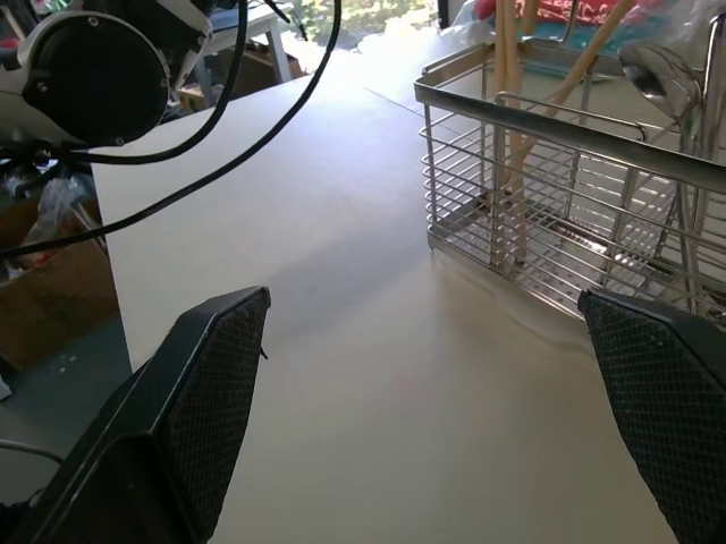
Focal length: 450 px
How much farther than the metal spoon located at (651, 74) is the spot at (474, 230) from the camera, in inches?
6.1
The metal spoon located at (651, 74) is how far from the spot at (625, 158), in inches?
2.7
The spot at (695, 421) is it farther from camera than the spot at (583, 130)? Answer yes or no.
No.
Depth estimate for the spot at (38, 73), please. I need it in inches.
8.4
